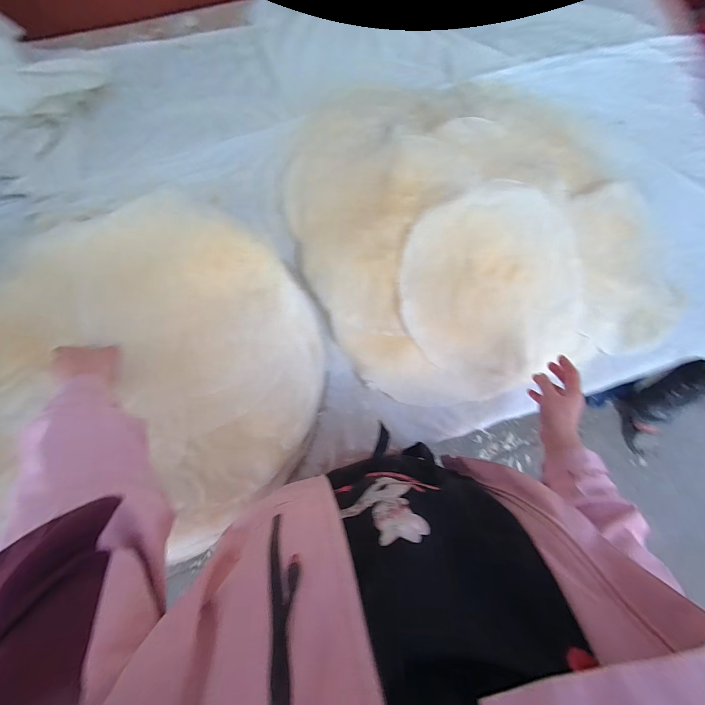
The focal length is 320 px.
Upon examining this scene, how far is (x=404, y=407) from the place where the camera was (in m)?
0.599

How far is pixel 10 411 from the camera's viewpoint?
0.517 meters

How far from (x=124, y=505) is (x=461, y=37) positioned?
40.37 inches

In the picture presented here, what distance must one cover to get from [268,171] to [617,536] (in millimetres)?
791

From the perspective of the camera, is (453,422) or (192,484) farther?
(453,422)

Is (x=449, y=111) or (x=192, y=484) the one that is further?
(x=449, y=111)

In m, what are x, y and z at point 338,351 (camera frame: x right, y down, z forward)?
(-0.027, -0.001, 0.603)

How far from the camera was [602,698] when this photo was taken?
0.408 feet

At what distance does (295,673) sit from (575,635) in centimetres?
15.7

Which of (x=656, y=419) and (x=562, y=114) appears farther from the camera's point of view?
(x=656, y=419)

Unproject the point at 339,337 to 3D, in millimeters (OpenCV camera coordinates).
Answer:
(-24, -28, 604)

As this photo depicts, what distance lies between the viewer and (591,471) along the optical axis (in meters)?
0.400

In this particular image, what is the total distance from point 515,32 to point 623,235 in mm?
522

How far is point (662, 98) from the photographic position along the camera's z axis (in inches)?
28.51

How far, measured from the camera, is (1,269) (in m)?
0.552

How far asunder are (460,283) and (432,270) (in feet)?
0.189

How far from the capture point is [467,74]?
2.346 ft

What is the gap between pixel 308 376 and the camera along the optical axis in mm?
567

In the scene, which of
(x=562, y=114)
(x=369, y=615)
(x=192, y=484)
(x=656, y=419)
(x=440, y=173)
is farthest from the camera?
(x=656, y=419)

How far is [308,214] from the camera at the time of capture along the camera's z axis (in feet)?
2.060

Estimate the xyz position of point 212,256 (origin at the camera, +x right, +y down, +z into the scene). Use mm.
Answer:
(-238, -164, 540)

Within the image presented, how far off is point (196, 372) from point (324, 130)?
54.1cm

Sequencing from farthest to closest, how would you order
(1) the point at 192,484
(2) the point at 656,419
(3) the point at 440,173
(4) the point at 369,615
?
(2) the point at 656,419
(3) the point at 440,173
(1) the point at 192,484
(4) the point at 369,615
